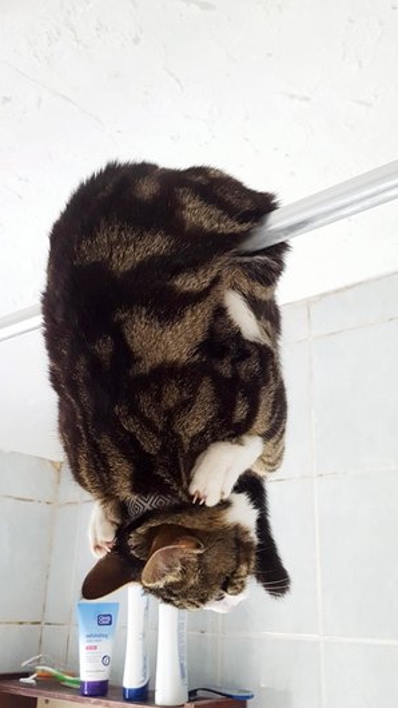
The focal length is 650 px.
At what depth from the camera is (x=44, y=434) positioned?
5.18 feet

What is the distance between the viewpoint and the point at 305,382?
120cm

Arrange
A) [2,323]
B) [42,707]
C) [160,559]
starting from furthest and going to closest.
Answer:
1. [42,707]
2. [2,323]
3. [160,559]

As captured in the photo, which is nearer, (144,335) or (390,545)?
(144,335)

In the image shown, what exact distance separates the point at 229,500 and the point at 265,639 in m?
0.56

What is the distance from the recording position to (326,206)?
1.80 feet

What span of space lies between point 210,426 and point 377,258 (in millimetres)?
640

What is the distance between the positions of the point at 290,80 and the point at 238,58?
0.07 m

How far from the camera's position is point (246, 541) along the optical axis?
2.24 ft

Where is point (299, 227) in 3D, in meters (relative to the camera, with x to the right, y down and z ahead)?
(0.09, -0.11, 0.58)

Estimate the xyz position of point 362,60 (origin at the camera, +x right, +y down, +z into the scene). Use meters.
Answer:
(0.17, -0.31, 0.69)

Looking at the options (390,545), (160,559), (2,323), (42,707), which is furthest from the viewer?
(42,707)

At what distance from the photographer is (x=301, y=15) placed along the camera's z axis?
2.07 ft

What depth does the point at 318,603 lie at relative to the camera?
105 cm

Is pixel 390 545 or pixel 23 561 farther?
pixel 23 561

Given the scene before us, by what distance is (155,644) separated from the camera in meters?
1.32

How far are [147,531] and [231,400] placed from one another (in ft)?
0.52

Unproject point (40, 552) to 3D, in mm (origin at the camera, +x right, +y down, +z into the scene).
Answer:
(-406, 510, 1655)

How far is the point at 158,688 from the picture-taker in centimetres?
111

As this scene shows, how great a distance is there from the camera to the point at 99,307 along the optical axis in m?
0.56

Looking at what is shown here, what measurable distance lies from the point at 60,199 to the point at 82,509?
3.24 ft

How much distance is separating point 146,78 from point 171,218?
0.20 metres

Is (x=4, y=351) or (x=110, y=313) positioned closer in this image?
(x=110, y=313)
